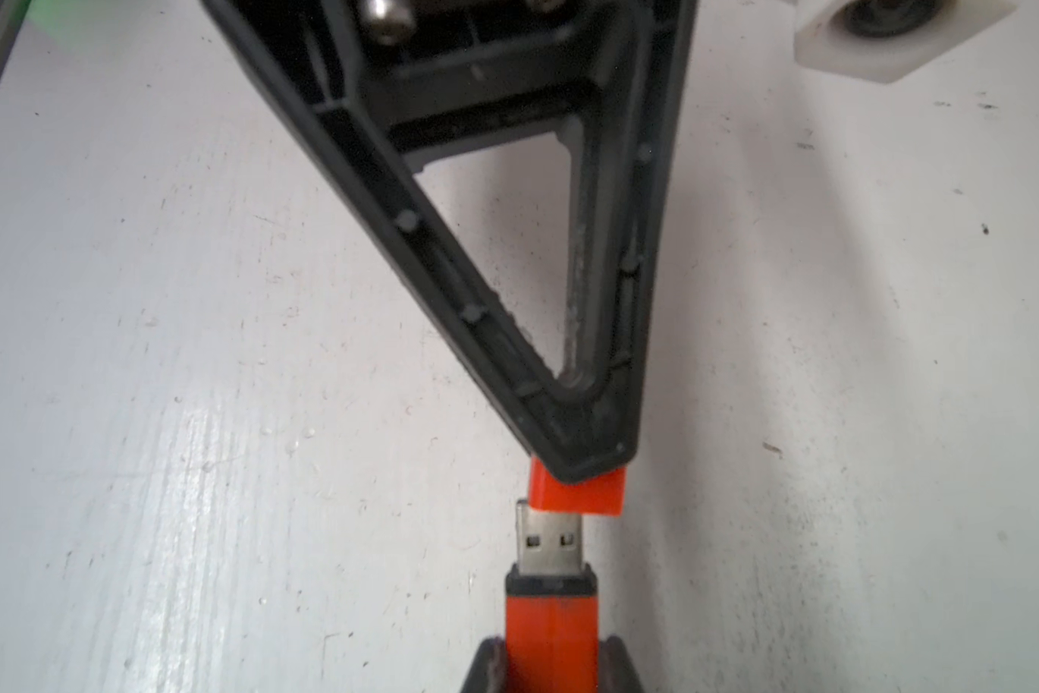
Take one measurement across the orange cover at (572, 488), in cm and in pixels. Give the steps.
Physical size ≈ 1.7 cm
Edges: (529, 483), (623, 495)
Size in the image = √((623 − 529)² + (495 − 483)²) = 95 px
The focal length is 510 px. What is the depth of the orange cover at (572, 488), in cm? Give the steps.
Depth = focal length × physical size ÷ size in the image = 510 × 1.7 ÷ 95 = 9.1 cm
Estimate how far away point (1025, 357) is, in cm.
25.0
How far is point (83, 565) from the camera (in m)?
0.14
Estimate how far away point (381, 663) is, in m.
0.15
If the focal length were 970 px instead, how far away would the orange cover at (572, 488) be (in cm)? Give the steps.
Depth = focal length × physical size ÷ size in the image = 970 × 1.7 ÷ 95 = 17.4 cm
